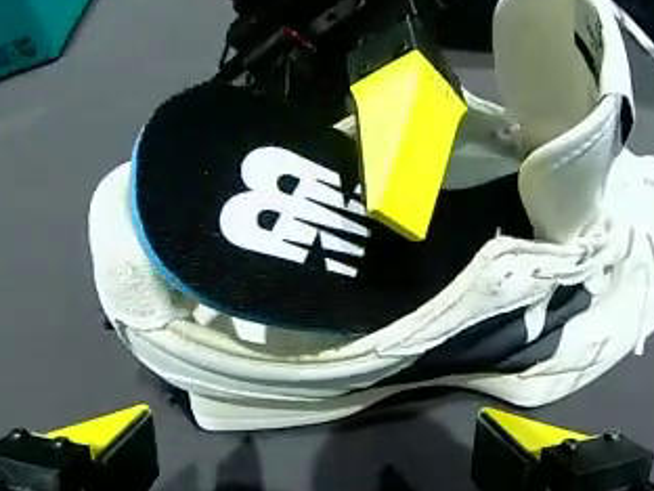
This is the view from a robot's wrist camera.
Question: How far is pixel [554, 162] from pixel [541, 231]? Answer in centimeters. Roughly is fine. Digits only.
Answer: 3

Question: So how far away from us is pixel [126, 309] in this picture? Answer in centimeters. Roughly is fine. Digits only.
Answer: 11

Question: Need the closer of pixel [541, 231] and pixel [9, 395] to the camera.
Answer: pixel [541, 231]

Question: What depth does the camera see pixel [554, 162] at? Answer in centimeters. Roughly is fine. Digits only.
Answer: 8

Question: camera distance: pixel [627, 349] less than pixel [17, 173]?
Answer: Yes.

